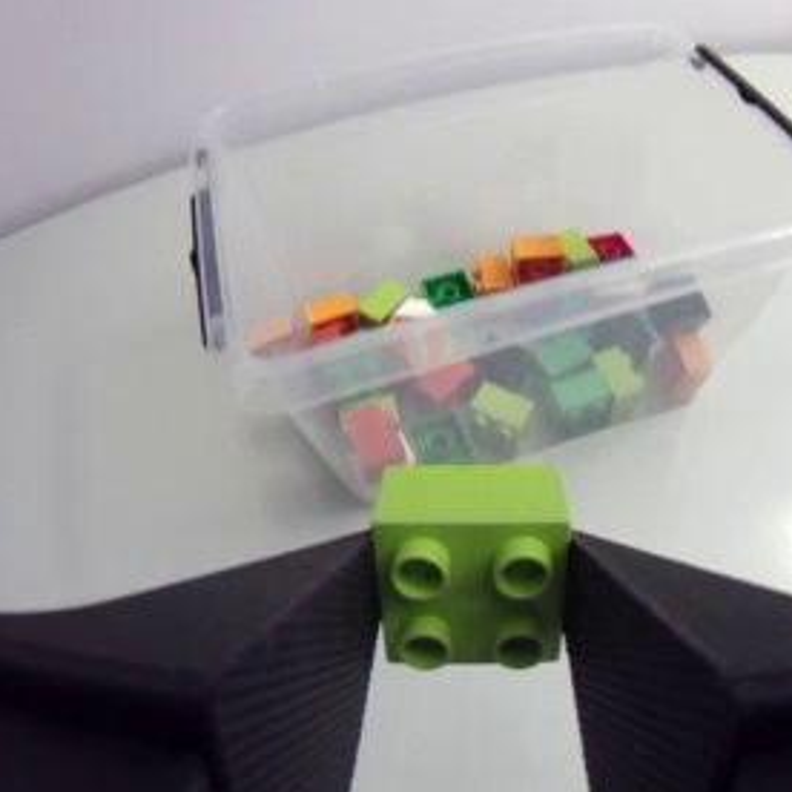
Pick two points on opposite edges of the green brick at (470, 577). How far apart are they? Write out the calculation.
Real size ~ 3.4 cm
Edges: (470, 466), (470, 664)
Size in the image = 664 - 466 = 198 px
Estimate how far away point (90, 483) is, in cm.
37.2
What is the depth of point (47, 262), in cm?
49.0
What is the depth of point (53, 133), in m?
0.473
